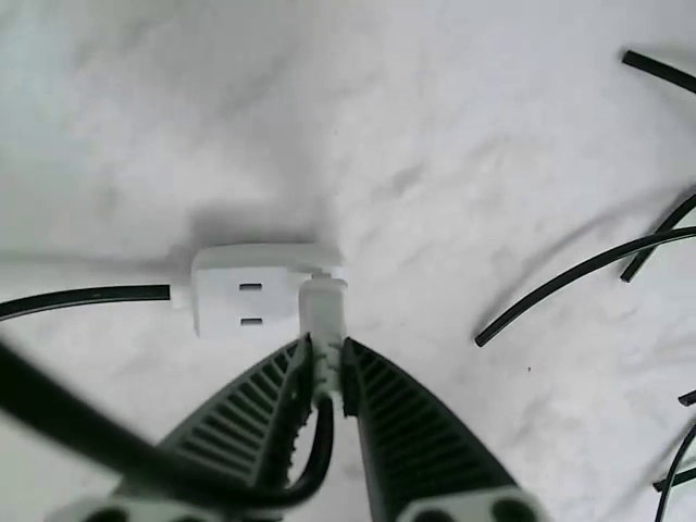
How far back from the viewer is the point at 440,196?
0.17 meters

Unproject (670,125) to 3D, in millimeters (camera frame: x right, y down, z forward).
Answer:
(121, -47, 180)

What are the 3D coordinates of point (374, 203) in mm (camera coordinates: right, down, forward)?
(13, -18, 170)

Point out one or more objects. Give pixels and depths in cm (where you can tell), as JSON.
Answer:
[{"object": "white two-prong plug", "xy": [323, 310], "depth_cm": 13.6}, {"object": "white outlet block", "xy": [250, 291], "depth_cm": 16.9}, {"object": "black cord", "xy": [82, 296]}]

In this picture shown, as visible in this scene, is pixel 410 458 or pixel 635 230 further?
pixel 635 230

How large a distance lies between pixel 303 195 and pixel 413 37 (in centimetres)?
6.0

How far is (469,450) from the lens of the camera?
8.9cm

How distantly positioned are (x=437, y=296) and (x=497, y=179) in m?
0.05

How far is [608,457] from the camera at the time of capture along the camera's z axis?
0.24 m

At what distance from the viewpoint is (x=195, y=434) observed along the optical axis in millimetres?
92

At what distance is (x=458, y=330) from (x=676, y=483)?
0.17 meters

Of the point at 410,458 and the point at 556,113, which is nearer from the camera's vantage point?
the point at 410,458

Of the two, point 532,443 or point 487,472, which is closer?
point 487,472

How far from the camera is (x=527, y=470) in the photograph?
235mm

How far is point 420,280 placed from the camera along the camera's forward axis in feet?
0.61

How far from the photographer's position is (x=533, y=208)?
183 mm

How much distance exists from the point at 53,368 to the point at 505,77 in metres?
0.18

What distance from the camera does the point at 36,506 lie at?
191 millimetres
